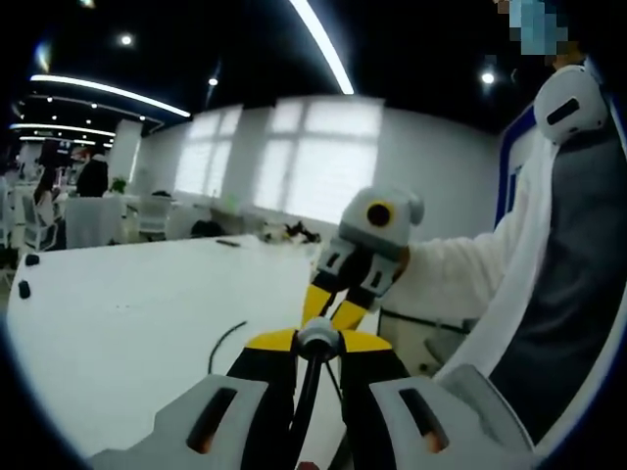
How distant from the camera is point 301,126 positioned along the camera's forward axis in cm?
256.2

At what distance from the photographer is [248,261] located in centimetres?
105.8

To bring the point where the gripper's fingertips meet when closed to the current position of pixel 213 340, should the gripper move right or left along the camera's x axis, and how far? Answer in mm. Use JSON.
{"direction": "left", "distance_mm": 252}

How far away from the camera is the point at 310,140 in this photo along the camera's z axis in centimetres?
253.7

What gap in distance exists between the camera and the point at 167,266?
27.94 inches

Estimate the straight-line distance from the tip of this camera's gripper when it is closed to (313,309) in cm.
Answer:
4.0

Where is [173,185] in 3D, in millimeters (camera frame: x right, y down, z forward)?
(-2942, -1052, 3471)

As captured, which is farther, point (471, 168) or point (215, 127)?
point (215, 127)

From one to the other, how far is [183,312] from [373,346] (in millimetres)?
584

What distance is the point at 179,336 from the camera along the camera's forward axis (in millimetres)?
377

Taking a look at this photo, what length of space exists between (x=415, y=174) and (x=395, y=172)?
24.8 centimetres

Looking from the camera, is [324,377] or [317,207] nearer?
[324,377]

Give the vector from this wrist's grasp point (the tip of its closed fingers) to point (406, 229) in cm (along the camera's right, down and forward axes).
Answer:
(9.2, -6.6, 9.0)

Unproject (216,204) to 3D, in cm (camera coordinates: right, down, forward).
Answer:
(-163.0, -52.5, 307.7)

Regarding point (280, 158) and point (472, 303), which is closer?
point (472, 303)

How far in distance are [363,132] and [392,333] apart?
7.905ft

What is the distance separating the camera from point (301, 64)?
2153 millimetres

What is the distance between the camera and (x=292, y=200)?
2.672 m

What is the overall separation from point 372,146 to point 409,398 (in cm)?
259.9

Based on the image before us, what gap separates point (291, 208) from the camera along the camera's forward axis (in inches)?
105.67

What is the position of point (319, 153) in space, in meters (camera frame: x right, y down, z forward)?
(0.047, -1.064, 2.508)

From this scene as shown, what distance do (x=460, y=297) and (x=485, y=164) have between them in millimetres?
2559

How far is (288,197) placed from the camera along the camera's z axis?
2.683 m

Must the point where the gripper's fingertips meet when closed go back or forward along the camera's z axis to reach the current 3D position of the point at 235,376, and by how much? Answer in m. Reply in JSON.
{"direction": "back", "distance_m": 0.058}

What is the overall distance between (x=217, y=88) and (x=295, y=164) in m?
2.283

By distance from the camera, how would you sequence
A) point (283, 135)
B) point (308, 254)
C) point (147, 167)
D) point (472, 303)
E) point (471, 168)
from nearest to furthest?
point (472, 303), point (308, 254), point (471, 168), point (283, 135), point (147, 167)

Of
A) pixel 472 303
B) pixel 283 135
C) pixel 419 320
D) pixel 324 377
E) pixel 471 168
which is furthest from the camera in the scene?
pixel 283 135
